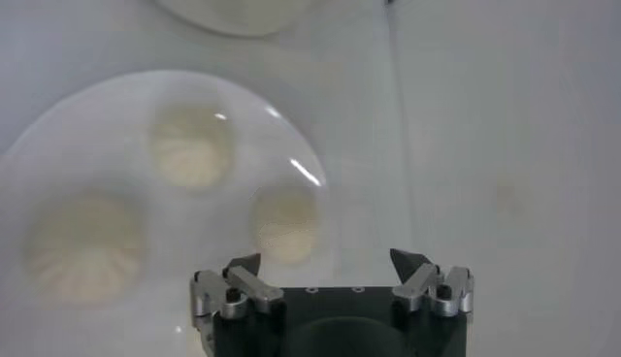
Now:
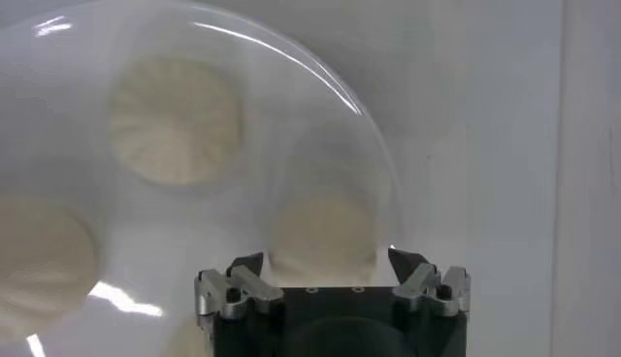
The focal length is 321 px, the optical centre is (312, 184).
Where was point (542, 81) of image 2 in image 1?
[399, 122]
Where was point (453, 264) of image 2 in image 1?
[364, 235]
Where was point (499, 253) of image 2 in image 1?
[389, 227]
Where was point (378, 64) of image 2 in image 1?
[308, 112]
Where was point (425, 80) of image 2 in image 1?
[335, 121]
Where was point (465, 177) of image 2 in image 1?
[364, 180]
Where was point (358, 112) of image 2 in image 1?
[302, 140]
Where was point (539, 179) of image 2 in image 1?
[405, 180]
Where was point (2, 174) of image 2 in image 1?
[78, 183]
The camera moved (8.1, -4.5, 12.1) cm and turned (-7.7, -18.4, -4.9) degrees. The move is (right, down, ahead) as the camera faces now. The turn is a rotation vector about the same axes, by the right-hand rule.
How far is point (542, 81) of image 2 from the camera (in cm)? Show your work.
Match in image 1: (399, 122)
Lens distortion: small
With the camera's turn undone = (399, 122) rotated by (7.7, 18.4, 4.9) degrees = (540, 75)
Disparity in y = 75 - 81 = -6 px, too small to triangulate
Depth: about 30.4 cm
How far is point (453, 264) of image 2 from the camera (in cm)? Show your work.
Match in image 1: (364, 235)
Lens distortion: small
With the camera's turn undone = (364, 235) rotated by (7.7, 18.4, 4.9) degrees = (475, 204)
Disparity in y = 204 - 264 = -60 px
Pixels from centre = 204 - 184 = 20 px
Depth = (focal length * move down - pixels from centre * move ahead) / disparity = (321 * (-4.5) - 20 * 12.1) / (-60) = (-1444.5 - 242) / (-60) = -1686.5 / (-60) = 28.1 cm
